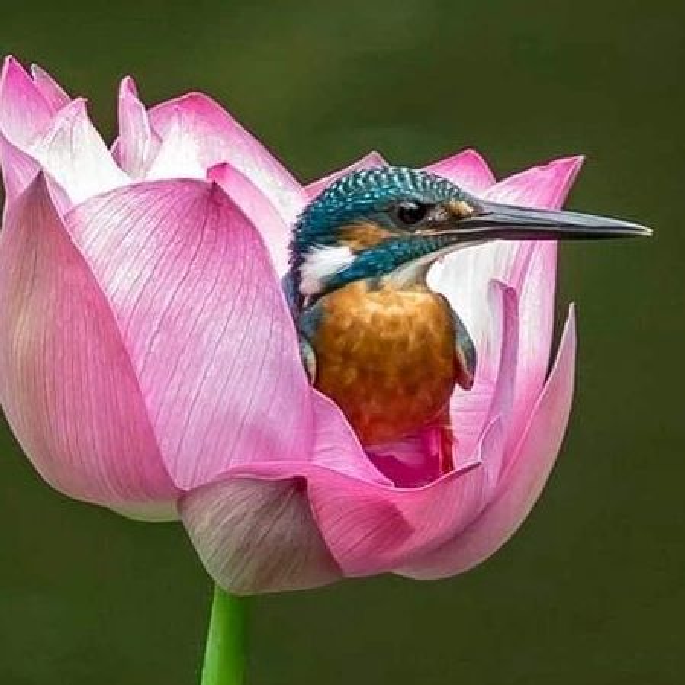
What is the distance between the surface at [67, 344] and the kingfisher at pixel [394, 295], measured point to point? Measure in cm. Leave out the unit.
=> 8.4
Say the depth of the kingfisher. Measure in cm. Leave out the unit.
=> 78.1
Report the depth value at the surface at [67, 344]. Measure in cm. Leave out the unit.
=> 72.8
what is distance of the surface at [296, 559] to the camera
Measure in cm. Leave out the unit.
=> 72.3
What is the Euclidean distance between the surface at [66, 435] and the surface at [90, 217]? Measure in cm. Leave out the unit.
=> 4.3
